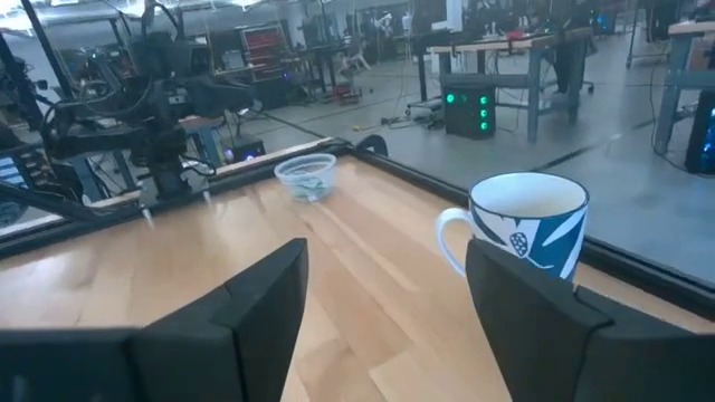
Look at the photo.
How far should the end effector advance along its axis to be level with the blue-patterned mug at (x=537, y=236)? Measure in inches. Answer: 5.3 in
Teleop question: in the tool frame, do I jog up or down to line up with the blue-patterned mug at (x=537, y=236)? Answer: down
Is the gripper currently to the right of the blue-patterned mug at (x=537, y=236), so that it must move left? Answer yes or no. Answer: no
